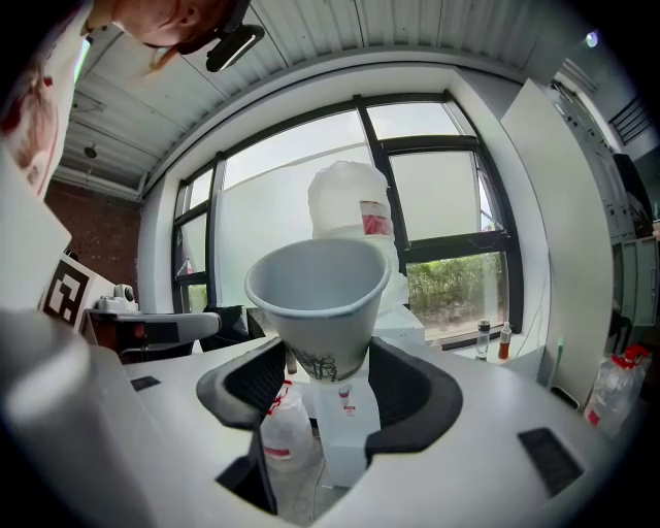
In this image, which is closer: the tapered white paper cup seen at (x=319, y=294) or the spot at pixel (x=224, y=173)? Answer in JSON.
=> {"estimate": "tapered white paper cup seen at (x=319, y=294)"}
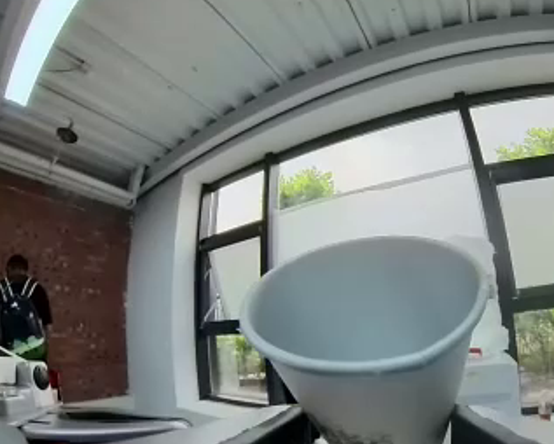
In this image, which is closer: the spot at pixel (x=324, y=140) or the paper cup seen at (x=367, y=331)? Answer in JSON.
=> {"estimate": "paper cup seen at (x=367, y=331)"}
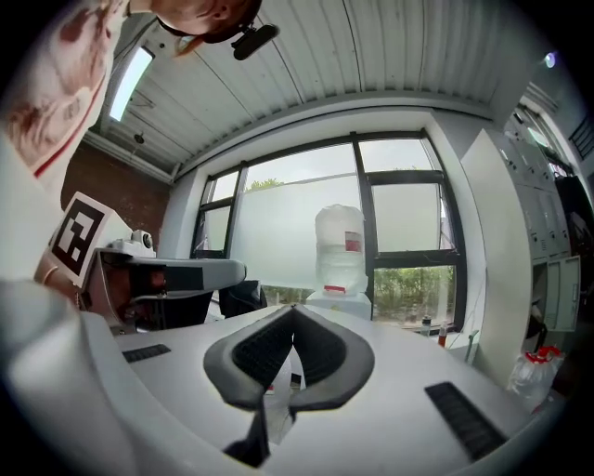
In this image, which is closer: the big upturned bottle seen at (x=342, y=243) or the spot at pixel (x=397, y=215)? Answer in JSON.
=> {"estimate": "big upturned bottle seen at (x=342, y=243)"}
